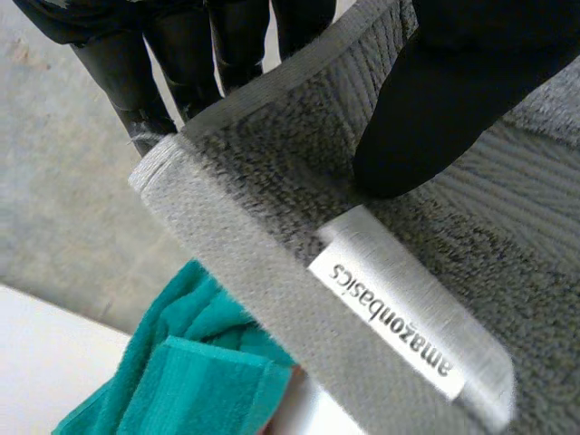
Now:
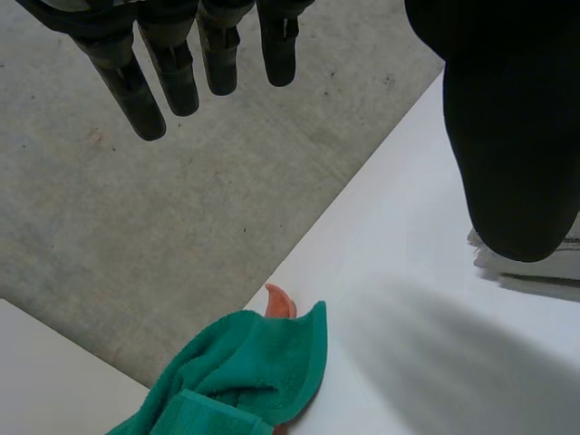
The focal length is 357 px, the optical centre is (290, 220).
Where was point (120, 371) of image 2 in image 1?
[113, 328]
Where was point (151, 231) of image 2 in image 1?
[117, 166]
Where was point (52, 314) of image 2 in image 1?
[20, 277]
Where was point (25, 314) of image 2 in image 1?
out of view
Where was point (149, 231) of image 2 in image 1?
[115, 166]
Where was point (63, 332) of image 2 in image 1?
[39, 294]
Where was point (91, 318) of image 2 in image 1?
[68, 275]
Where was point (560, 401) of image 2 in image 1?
out of view
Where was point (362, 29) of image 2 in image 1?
out of view
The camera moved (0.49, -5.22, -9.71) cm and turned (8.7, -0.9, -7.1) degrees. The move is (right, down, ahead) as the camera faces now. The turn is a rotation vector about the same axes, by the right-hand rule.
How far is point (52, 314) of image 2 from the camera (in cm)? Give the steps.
Match in image 1: (20, 277)
Lens distortion: small
Corrected for the turn = (20, 277) rotated by (-8.7, 0.9, 7.1) degrees = (13, 298)
Disparity in x = 13 - 52 = -39 px
Pixels from centre = 13 - 290 = -277 px
Depth = (focal length · move right - pixels from centre · move ahead) / disparity = (357 · 0.49 - (-277) · (-9.71)) / (-39) = (174.93 - 2689.67) / (-39) = -2514.74 / (-39) = 64.5 cm
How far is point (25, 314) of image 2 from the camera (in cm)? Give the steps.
Match in image 1: out of view, so can't triangulate
Depth ≈ 61.5 cm
